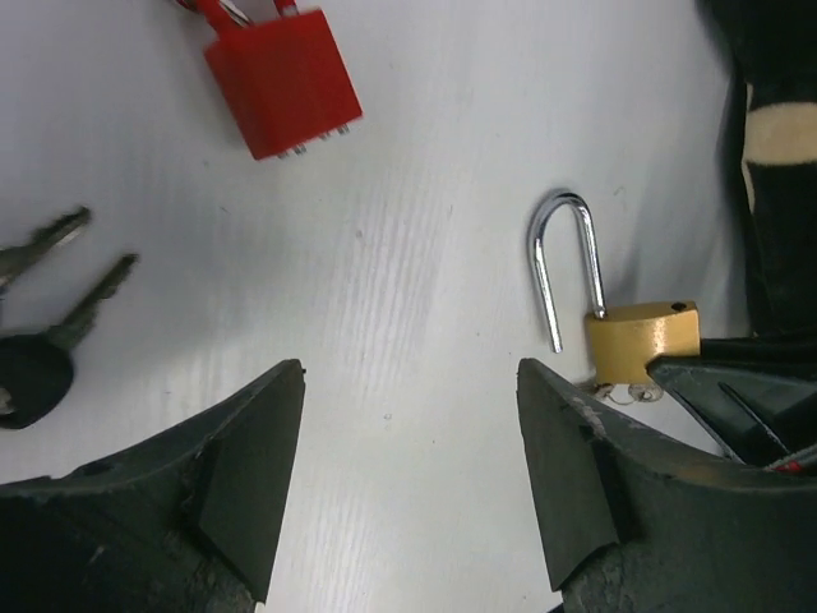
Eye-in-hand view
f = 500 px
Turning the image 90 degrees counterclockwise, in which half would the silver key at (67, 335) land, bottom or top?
bottom

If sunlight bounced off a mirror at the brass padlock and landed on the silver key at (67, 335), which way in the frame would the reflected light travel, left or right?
left

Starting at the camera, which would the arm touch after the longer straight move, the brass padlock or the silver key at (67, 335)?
the brass padlock

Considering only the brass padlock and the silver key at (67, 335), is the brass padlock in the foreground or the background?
the background

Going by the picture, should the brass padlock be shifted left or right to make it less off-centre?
left

